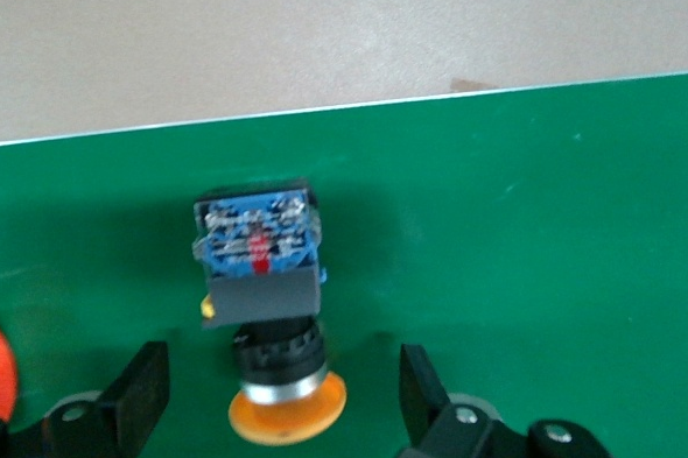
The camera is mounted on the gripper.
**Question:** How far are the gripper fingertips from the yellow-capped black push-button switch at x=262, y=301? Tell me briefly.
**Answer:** Measured from the fingertips, the yellow-capped black push-button switch at x=262, y=301 is 4.1 centimetres away.

